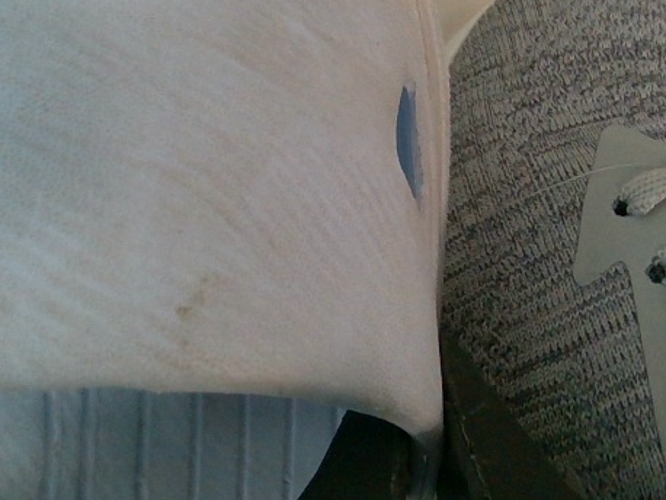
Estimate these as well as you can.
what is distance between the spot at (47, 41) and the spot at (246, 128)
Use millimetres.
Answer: 22 mm.
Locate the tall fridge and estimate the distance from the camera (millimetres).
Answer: Not in view.
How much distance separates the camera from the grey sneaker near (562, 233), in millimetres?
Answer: 106 mm.
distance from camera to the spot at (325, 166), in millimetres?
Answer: 65 mm.
